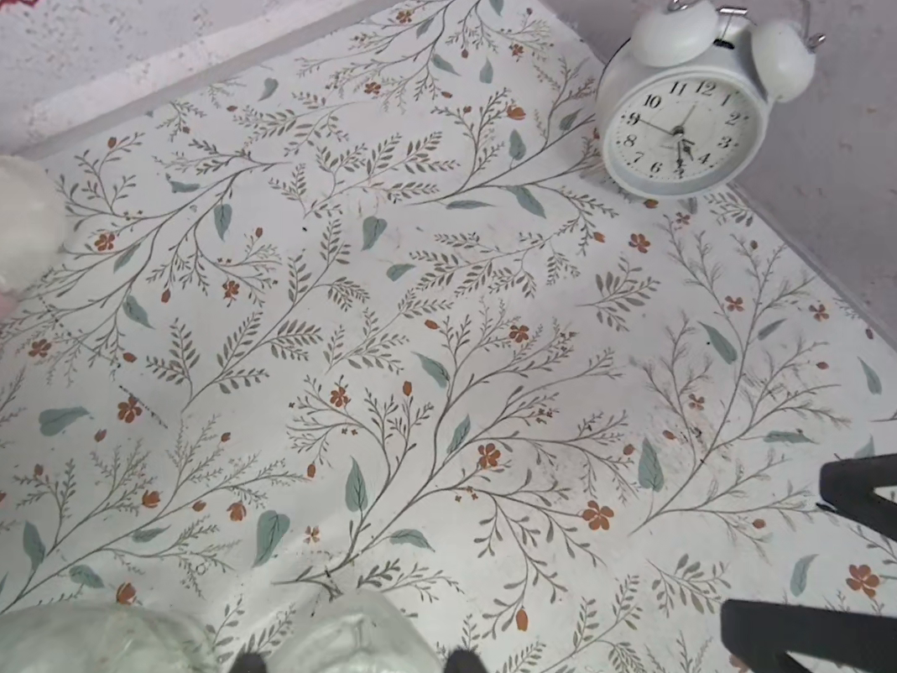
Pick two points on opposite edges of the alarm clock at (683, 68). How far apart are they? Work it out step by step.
Real size ≈ 10.7 cm
Opposite edges: (634, 31), (765, 129)
Size in the image = √((765 − 634)² + (129 − 31)²) = 164 px
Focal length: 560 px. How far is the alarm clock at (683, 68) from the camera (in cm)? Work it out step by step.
Depth = focal length × real size / size in the image = 560 × 10.7 / 164 = 36.5 cm
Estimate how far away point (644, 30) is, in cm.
36.5
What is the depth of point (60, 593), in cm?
32.9
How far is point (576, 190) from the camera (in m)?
0.450
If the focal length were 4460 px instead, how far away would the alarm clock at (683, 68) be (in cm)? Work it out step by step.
Depth = focal length × real size / size in the image = 4460 × 10.7 / 164 = 291.0 cm
